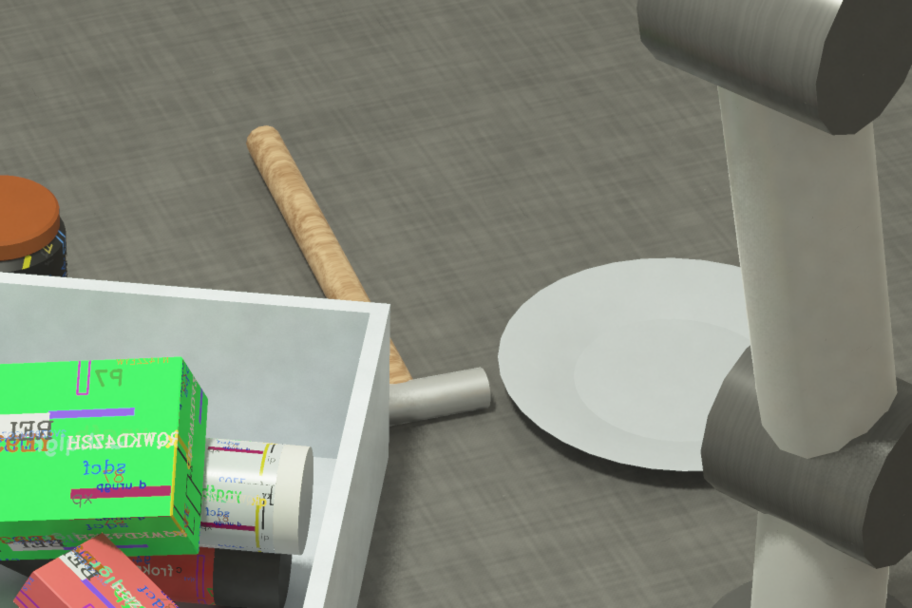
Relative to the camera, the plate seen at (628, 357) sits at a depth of 2.73 m.
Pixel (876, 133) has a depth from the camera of 2.97 m.
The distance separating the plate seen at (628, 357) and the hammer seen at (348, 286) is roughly 0.19 m.
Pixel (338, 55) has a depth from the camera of 3.04 m.
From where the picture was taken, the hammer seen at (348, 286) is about 2.76 m away.
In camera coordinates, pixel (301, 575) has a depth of 2.54 m.
